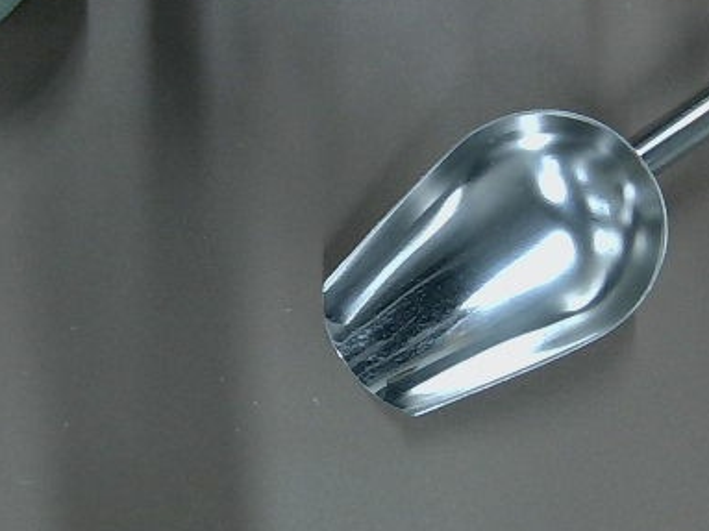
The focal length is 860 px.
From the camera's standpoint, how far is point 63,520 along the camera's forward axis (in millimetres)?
380

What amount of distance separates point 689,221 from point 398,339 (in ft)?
0.46

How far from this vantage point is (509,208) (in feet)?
1.18

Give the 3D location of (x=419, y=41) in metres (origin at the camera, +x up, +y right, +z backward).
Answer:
(0.100, 0.029, -0.389)

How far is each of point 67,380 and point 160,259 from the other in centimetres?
6.9

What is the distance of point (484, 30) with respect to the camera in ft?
1.28

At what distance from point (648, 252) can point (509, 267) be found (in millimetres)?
54

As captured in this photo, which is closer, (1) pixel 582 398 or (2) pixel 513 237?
(2) pixel 513 237

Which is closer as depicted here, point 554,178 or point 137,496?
point 554,178

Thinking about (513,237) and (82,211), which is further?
(82,211)

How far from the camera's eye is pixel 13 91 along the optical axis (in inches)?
15.26

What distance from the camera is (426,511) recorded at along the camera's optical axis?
38.1cm

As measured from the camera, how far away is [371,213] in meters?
0.39

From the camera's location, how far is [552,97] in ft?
1.27

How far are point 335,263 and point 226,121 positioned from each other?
8.1cm

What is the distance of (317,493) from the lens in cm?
38.1

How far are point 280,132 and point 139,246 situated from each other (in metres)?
0.08

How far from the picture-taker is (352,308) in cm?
37.0

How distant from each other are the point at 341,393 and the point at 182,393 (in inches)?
2.84

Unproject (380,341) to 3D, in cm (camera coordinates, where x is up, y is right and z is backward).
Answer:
(-3.3, 1.1, -37.0)

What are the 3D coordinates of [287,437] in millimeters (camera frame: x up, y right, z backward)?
(-78, -30, -382)
